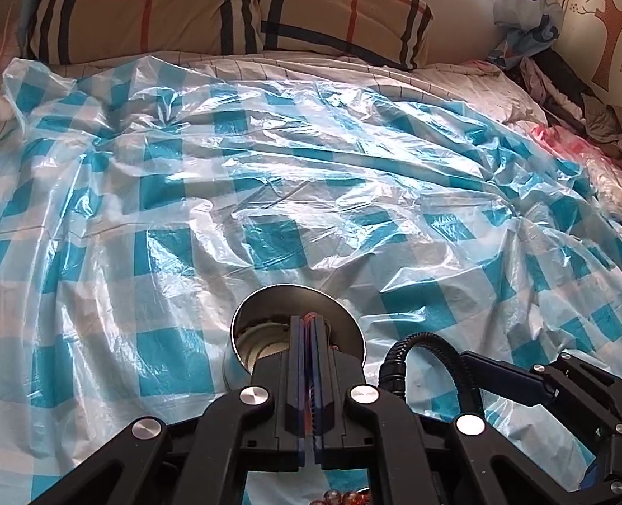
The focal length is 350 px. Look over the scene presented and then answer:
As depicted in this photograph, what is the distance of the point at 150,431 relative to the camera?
0.209ft

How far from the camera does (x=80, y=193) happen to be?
0.347 meters

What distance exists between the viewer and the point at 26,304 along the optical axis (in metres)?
0.219

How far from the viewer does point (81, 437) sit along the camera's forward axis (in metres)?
0.165

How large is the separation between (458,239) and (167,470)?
1.300 ft

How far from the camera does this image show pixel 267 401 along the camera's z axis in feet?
0.253

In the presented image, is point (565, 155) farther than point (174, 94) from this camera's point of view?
Yes

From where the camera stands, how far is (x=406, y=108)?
69.3 cm

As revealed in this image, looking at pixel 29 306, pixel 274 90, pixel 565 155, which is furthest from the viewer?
pixel 565 155

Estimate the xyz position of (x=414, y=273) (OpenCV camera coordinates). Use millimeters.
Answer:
(102, 21, 329)

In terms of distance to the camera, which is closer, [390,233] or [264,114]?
[390,233]

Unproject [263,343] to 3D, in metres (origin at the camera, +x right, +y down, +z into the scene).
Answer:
(-0.037, 0.072, 0.263)

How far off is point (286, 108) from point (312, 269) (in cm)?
40.2

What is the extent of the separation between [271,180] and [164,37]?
0.587 meters

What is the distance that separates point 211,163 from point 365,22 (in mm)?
743

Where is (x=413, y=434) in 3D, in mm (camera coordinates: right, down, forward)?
(22, 40, 66)

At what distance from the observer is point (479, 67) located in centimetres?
104.3

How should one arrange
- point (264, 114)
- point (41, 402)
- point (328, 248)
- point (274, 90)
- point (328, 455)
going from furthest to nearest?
point (274, 90)
point (264, 114)
point (328, 248)
point (41, 402)
point (328, 455)

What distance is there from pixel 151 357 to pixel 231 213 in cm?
17.6

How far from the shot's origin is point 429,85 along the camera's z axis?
0.785 meters

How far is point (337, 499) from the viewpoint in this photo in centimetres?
17.8

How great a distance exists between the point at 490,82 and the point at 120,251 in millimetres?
1230
